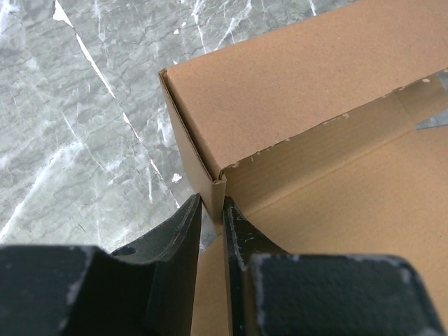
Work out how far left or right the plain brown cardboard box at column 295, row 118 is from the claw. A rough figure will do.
About 3 cm to the right, I think.
